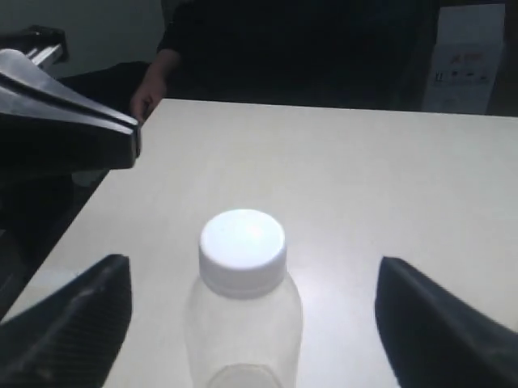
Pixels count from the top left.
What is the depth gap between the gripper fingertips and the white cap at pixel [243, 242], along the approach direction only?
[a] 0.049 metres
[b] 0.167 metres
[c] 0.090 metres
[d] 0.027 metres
[a]

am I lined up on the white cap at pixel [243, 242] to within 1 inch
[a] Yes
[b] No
[a]

